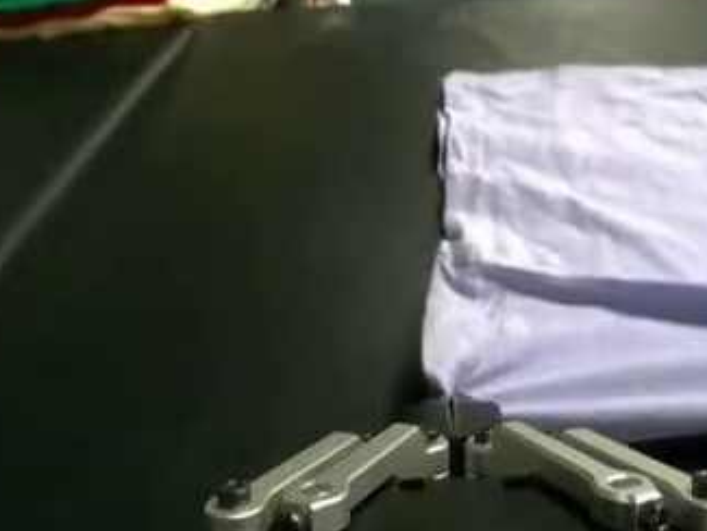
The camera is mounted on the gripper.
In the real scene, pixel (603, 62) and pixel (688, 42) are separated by 0.074m, point to point.
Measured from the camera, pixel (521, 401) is 0.256m away.
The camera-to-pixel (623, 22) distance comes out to 0.538m.
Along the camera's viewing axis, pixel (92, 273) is 0.343m out.
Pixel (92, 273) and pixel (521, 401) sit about 0.206m from each other.
